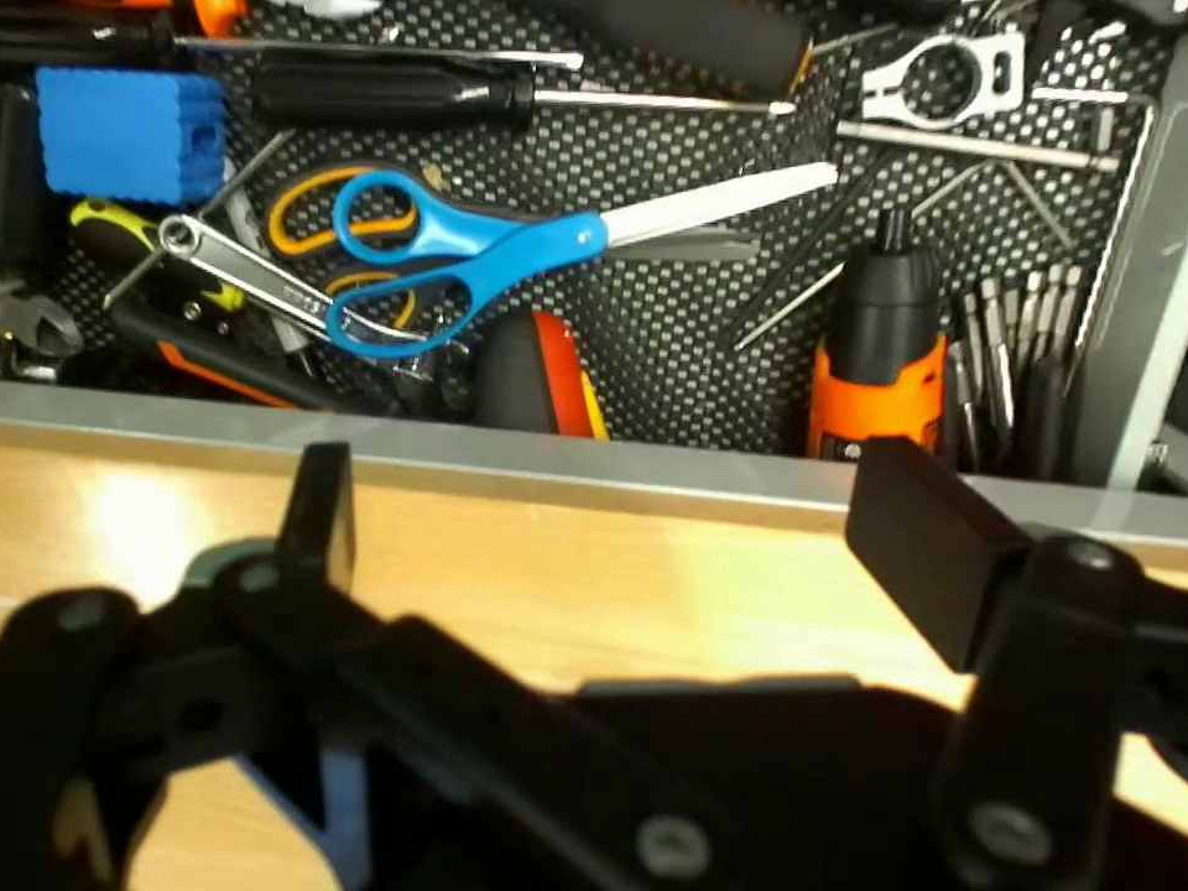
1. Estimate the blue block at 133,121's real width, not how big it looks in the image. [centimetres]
5.0
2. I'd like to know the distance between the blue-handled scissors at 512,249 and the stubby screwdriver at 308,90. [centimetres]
10.5
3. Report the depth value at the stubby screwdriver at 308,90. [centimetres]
37.1
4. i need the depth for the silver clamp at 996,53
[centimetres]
33.8
